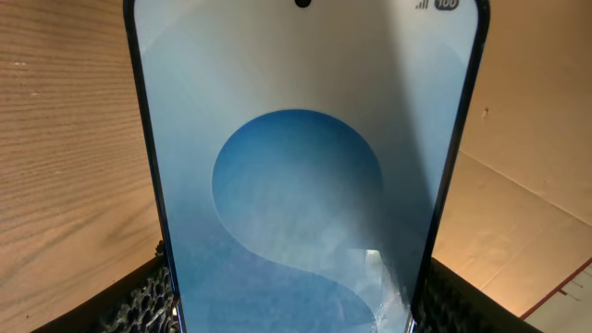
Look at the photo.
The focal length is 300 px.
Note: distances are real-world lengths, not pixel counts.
- How long would a straight line from the spot at pixel column 490, row 261 to the spot at pixel column 184, row 303 be? Reply in plain English.
- 96.2 cm or so.
- Please report the distance between the lens and the spot at pixel column 391, row 160. Reply in plain English.
- It's about 7.6 cm away.
- Who is nearer to the camera, the spot at pixel column 184, row 303 or the spot at pixel column 490, row 261? Reply in plain English.
- That would be the spot at pixel column 184, row 303.
- What distance is the spot at pixel column 239, row 79 from the camera at? Reply in plain English.
- That's 6.9 cm.
- How far from the camera would you say the spot at pixel column 224, row 129 is? Reply in plain English.
- The camera is 7.4 cm from the spot at pixel column 224, row 129.
- Would you say the spot at pixel column 577, row 196 or the spot at pixel column 426, row 85 is farther from the camera? Reply in plain English.
- That's the spot at pixel column 577, row 196.
- distance the spot at pixel column 391, row 160 and the spot at pixel column 577, row 196
Reply in plain English.
- It comes to 92.9 cm.
